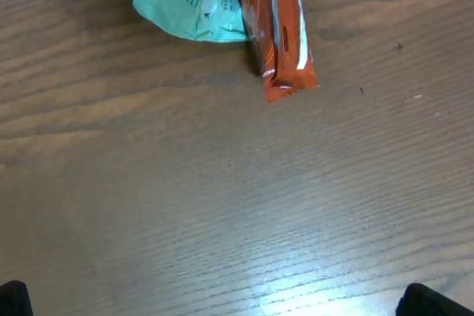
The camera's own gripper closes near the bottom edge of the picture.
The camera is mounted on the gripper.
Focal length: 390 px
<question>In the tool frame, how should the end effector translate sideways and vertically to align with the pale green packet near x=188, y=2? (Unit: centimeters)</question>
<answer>1.2 cm to the left / 6.0 cm up</answer>
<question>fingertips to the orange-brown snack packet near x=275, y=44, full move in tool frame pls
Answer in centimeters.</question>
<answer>3.9 cm to the right / 3.7 cm up / 16.9 cm forward</answer>
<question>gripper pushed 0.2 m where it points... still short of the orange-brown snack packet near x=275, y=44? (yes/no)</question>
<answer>no</answer>
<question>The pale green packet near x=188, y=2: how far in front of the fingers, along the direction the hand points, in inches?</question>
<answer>about 6.7 in</answer>
